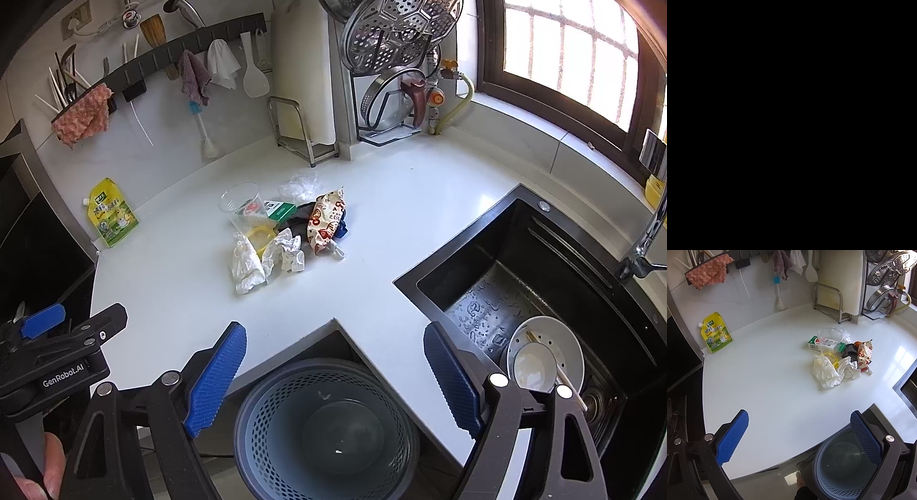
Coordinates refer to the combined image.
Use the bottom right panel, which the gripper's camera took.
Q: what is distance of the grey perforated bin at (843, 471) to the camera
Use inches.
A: 16.7 in.
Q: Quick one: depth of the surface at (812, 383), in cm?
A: I'd say 36.2 cm.
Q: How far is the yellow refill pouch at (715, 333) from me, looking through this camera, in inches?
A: 19.9 in from the camera.
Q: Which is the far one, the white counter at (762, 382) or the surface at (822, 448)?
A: the white counter at (762, 382)
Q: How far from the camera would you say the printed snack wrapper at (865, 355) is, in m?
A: It's roughly 0.340 m from the lens.
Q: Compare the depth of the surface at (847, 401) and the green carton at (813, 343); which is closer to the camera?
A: That would be the surface at (847, 401).
